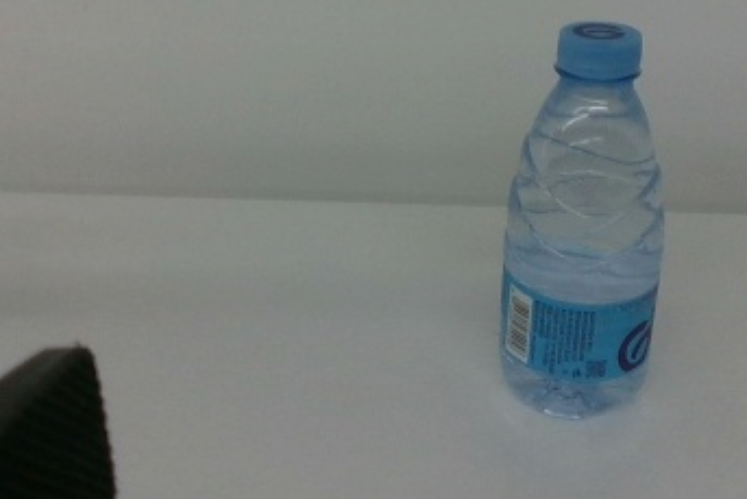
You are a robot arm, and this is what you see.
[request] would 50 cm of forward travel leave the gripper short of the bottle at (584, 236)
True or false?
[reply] False.
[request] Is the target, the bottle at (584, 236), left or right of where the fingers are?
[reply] right
